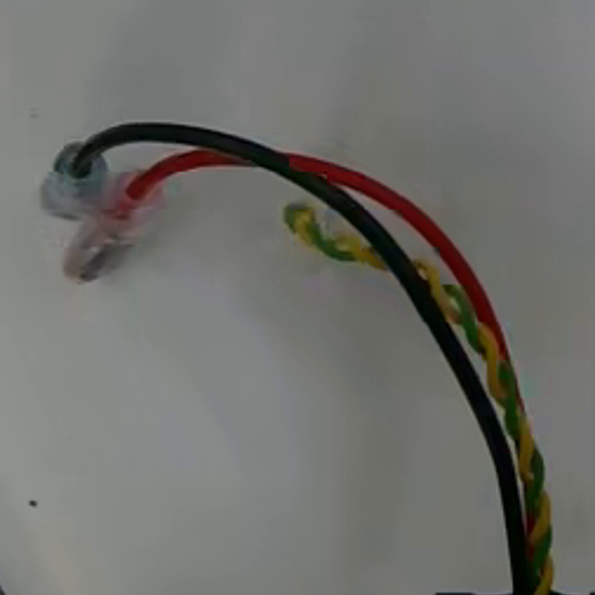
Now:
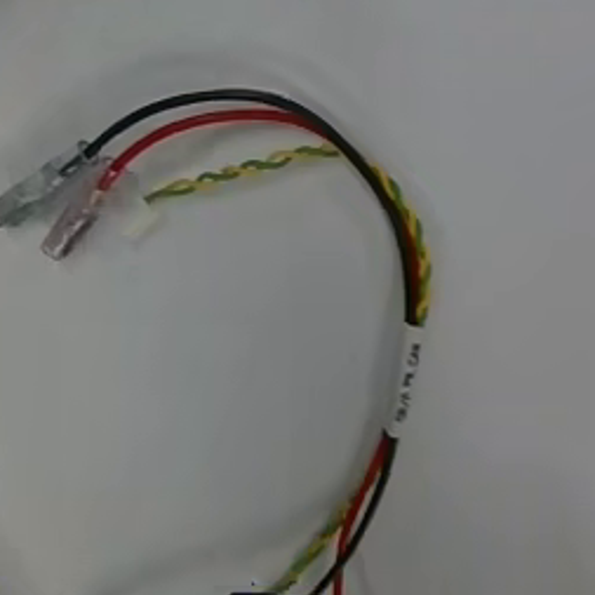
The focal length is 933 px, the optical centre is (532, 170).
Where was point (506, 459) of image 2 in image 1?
out of view
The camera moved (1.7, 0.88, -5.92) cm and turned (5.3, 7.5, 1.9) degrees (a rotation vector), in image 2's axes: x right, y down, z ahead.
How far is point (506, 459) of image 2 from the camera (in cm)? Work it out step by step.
Match in image 1: out of view, so can't triangulate
Depth by eye ≈ 19.5 cm
